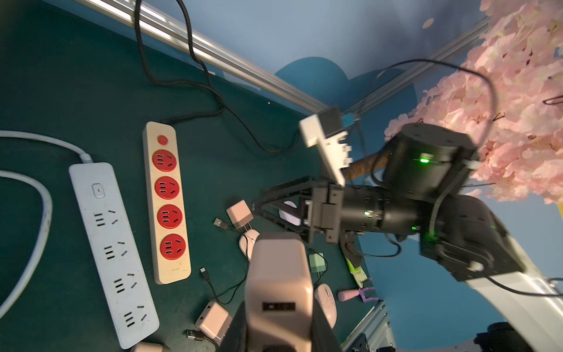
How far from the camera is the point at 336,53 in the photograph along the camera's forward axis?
0.528 meters

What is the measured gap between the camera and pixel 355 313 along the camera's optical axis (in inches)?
24.75

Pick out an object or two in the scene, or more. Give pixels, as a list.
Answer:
- adapter (279, 275)

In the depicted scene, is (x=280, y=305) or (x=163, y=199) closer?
(x=280, y=305)

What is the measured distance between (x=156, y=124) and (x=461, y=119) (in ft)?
1.782

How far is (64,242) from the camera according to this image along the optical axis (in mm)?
244

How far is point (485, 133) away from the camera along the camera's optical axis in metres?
0.355

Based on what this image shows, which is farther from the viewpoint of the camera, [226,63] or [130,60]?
[226,63]

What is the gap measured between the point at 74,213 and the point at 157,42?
0.326 metres

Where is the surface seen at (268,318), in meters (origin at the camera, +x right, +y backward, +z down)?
(-0.003, -0.068, 0.041)

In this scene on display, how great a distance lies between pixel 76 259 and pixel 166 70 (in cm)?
34.5

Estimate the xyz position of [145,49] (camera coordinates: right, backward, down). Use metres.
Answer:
(-0.256, -0.380, -0.256)

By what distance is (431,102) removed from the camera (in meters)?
0.419

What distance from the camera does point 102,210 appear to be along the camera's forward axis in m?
0.255

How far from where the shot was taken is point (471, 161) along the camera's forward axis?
184 mm

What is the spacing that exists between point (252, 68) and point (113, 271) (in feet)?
1.478

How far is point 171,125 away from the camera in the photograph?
1.144 feet

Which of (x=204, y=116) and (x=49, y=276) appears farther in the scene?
(x=204, y=116)
